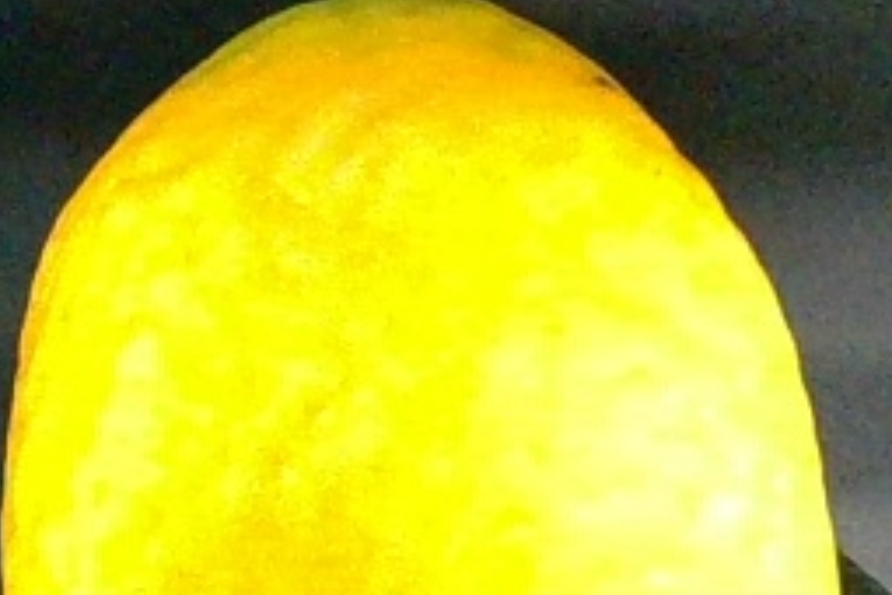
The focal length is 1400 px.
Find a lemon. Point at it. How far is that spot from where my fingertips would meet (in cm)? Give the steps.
Where the fingertips would meet: at (365, 515), depth ≈ 10.0 cm
Lemon: at (421, 554), depth ≈ 6.5 cm
Ahead = object depth − fingertip depth = 6.5 − 10.0 = -3.5 cm
Right of the fingertips ≈ 0.0 cm
Down from the fingertips ≈ -0.6 cm
Distance = √(ahead² + right² + down²) = √((-3.5)² + 0.0² + (-0.6)²) = 3.6 cm
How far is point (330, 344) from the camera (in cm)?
6.7
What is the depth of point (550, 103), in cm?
7.5
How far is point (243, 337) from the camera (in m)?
0.07
